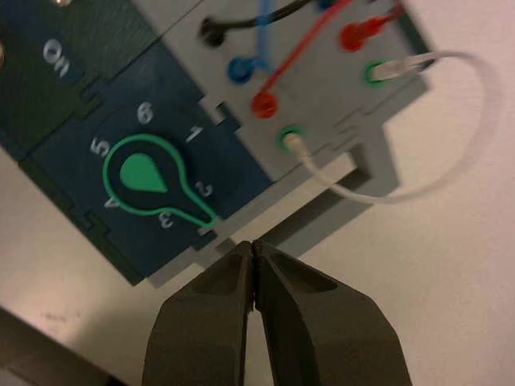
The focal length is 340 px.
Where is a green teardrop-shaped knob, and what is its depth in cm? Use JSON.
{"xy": [142, 173], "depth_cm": 17.3}
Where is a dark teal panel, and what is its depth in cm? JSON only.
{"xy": [212, 153], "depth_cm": 19.2}
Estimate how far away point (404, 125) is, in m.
0.276
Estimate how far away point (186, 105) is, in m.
0.185
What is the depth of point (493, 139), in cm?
27.6
